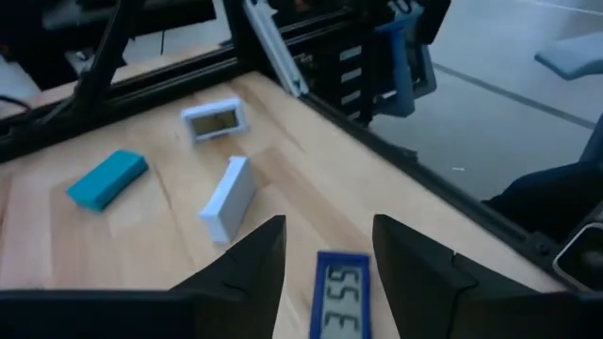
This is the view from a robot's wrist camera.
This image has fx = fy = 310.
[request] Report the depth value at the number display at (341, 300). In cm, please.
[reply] Somewhere near 17.7 centimetres.
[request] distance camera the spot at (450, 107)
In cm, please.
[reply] Approximately 171.7 centimetres.
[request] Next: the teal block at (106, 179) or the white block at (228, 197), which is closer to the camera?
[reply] The white block is nearer the lens.
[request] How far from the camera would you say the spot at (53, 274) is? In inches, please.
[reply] Close to 8.7 inches.
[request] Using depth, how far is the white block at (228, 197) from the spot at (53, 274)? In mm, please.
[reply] I'd say 142 millimetres.
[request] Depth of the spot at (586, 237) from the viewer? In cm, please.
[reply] 16.0 centimetres, roughly.
